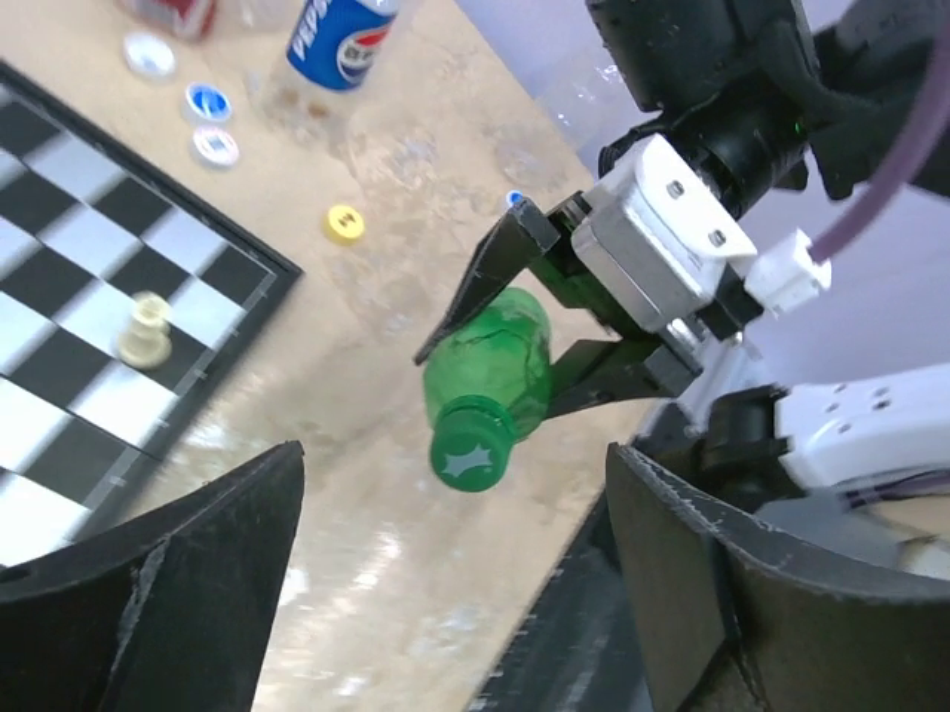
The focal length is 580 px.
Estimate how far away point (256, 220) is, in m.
0.420
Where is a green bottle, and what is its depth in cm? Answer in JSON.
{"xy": [486, 378], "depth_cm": 24.1}
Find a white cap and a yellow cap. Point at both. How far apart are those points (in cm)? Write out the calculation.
White cap: at (215, 149), depth ≈ 41.4 cm
Yellow cap: at (345, 226), depth ≈ 45.3 cm
Gap across the image ≈ 9.7 cm
Depth gap = 45.3 - 41.4 = 3.9 cm
Distance = sqrt(gap across the image^2 + depth gap^2) = sqrt(9.7^2 + 3.9^2) = 10.5 cm
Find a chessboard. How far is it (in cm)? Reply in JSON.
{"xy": [100, 230], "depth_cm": 33.7}
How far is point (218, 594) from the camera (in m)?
0.098
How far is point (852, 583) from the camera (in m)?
0.063
